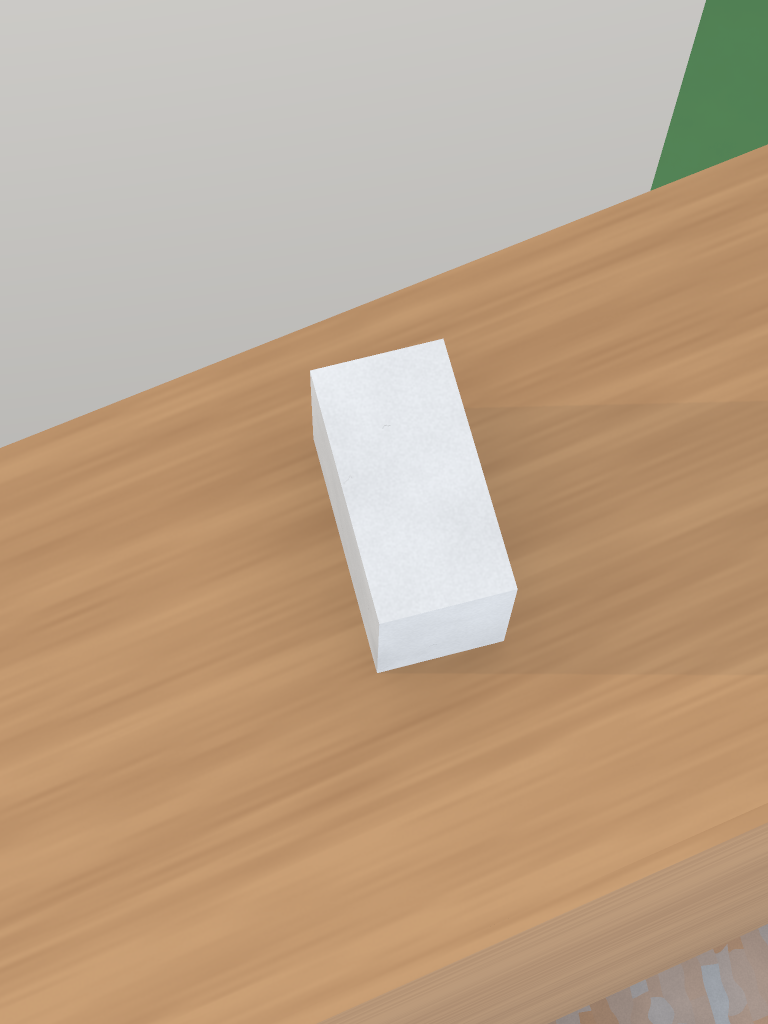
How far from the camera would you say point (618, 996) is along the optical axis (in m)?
0.983

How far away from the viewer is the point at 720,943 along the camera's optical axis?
3.189 ft

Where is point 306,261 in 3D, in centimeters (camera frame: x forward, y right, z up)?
(164.5, -6.1, 19.7)

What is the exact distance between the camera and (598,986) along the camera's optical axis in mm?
854

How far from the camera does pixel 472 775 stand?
18.86 inches

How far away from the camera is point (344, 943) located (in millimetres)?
467

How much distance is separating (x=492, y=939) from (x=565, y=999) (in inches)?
15.20

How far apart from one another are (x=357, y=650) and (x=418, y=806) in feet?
0.129

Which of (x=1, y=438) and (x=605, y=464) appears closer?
(x=605, y=464)

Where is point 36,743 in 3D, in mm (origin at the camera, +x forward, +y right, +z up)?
(480, -80, -53)

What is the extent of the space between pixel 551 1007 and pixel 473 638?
41.1 centimetres

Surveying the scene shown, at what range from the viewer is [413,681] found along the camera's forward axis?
486mm

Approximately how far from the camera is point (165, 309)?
1.670 meters

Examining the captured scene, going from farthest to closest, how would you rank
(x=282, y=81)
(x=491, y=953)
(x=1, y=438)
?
1. (x=1, y=438)
2. (x=282, y=81)
3. (x=491, y=953)

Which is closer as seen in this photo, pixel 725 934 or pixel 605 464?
pixel 605 464

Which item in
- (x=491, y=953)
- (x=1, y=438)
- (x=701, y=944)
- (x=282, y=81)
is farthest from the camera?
(x=1, y=438)

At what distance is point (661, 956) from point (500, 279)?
413 millimetres

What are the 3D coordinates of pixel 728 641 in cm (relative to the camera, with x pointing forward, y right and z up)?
(49.0, 8.1, -3.0)

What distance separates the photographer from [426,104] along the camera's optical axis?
57.12 inches

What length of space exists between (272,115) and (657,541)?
3.183 ft

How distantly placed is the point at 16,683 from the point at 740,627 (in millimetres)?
169

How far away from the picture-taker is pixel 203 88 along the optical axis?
1364 mm

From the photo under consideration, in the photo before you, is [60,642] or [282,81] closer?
[60,642]
